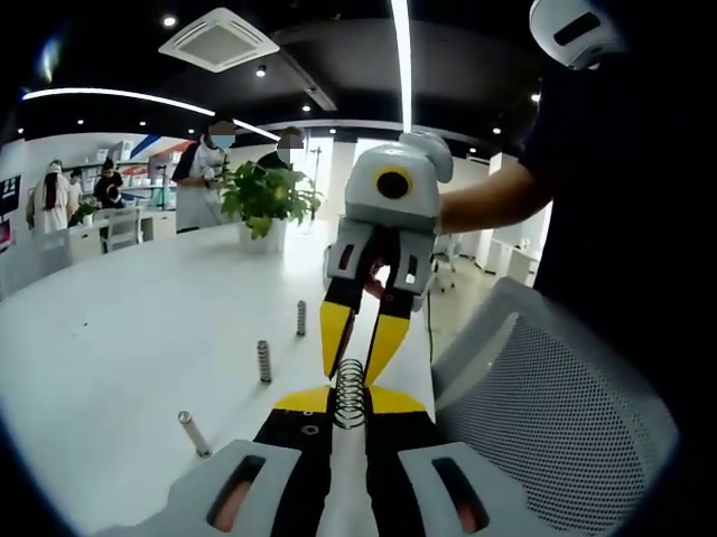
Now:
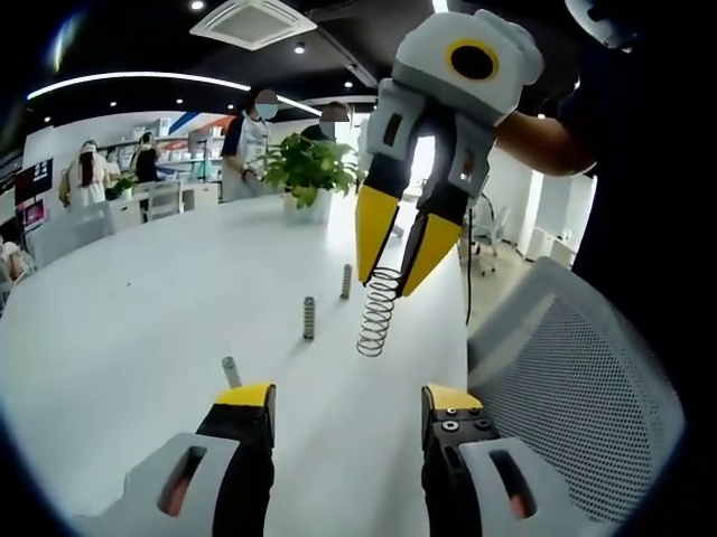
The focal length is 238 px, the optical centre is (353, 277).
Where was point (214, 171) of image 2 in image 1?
[173, 198]
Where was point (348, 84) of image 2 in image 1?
[307, 108]
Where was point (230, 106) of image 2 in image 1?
[190, 131]
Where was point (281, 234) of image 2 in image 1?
[236, 267]
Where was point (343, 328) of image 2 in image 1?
[302, 366]
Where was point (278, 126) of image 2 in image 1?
[237, 151]
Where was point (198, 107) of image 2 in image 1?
[160, 131]
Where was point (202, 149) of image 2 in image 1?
[161, 175]
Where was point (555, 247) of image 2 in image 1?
[513, 257]
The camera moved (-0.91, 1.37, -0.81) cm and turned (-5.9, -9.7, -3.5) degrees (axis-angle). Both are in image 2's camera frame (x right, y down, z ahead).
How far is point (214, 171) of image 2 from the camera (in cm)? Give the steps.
In image 1: (173, 198)
Lens distortion: too large to triangulate
Estimated depth: about 324.0 cm
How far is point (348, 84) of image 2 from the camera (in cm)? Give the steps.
In image 1: (307, 108)
Lens distortion: too large to triangulate
Estimated depth: about 367.5 cm
